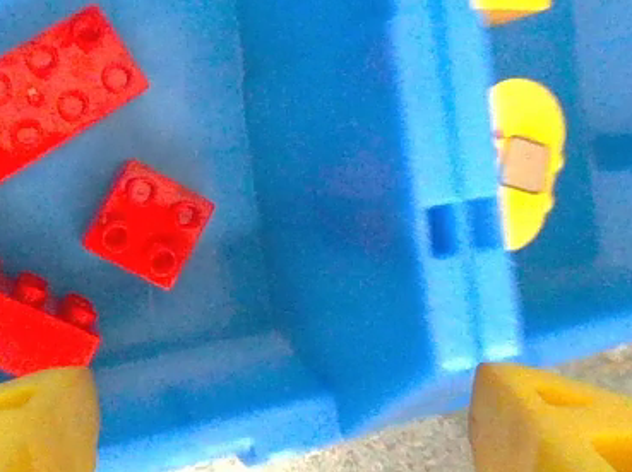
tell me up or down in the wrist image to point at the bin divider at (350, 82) up
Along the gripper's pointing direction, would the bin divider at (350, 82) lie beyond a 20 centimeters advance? no
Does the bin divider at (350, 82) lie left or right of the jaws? right
